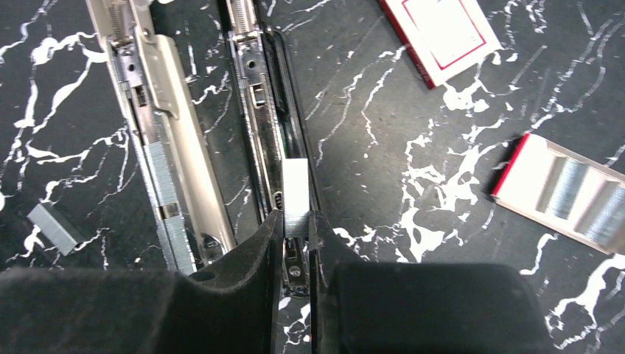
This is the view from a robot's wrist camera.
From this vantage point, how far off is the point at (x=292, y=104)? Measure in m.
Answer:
Roughly 0.180m
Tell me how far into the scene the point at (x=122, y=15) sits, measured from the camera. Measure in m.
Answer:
Roughly 0.166m
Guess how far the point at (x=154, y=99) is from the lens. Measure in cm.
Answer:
Roughly 16.5cm
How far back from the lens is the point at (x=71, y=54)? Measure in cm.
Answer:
Roughly 19.8cm
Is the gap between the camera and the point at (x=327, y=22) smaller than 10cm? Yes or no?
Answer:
No
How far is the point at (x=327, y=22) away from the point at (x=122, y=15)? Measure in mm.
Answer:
Roughly 110mm
